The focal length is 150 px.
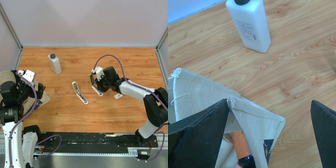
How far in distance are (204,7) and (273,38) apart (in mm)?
315

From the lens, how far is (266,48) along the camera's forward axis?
0.44 metres

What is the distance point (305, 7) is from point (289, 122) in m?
0.38

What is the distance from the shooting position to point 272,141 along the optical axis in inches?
13.49

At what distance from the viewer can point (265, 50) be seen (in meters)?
0.45

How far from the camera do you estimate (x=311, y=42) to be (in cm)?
43.1

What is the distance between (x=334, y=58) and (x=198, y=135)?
0.41m

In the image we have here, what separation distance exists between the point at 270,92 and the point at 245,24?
181 mm

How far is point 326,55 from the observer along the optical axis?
40.5 cm

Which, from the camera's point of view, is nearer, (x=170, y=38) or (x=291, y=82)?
(x=291, y=82)

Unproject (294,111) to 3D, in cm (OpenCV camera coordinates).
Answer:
(10.8, 7.0, 37.3)

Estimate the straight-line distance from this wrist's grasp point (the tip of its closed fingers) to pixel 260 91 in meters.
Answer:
0.27

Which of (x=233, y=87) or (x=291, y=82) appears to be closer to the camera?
(x=291, y=82)

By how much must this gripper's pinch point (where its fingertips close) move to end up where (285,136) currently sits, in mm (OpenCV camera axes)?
(64, 108, 209)

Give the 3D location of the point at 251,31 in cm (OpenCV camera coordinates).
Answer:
(-0.1, -12.9, 37.5)

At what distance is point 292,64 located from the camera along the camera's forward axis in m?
0.42

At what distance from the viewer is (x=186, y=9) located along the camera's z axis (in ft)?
1.96

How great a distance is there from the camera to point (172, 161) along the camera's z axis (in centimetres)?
6.8

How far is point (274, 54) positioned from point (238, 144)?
26.5 cm

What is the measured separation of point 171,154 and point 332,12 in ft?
1.79

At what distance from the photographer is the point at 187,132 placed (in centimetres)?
8.0

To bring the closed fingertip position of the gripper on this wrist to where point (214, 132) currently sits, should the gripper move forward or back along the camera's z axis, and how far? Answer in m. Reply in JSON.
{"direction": "back", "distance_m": 0.032}

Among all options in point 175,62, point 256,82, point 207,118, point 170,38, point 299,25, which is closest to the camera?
point 207,118

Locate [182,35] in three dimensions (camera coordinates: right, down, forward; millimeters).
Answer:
(-241, -169, 562)

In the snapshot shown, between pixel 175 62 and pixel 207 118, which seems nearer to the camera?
pixel 207 118

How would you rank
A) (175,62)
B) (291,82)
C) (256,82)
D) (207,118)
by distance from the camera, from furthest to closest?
(175,62) → (256,82) → (291,82) → (207,118)

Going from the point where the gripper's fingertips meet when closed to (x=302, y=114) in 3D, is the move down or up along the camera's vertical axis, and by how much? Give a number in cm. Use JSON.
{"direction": "down", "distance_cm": 5.9}
